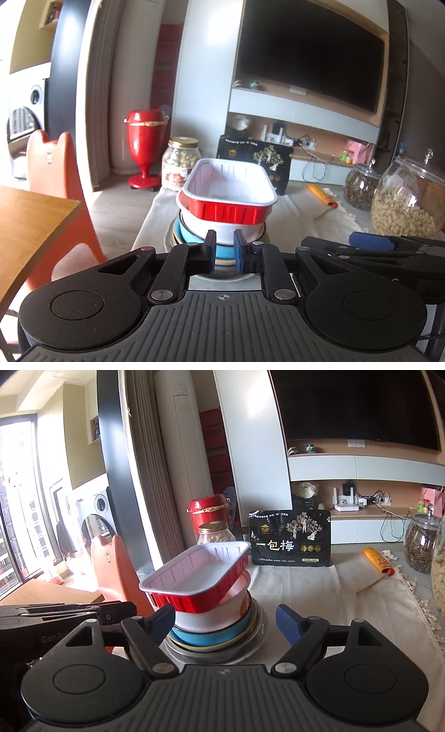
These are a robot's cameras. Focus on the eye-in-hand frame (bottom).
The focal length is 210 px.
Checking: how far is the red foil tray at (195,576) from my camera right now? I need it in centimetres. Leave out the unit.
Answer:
35.1
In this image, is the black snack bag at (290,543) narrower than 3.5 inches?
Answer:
Nope.
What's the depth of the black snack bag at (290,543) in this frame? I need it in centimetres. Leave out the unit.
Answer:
57.8
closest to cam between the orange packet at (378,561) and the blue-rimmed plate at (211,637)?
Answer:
blue-rimmed plate
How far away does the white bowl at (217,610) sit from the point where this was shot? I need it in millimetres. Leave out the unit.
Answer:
259
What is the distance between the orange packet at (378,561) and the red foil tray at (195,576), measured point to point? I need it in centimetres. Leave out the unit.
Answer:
51.2
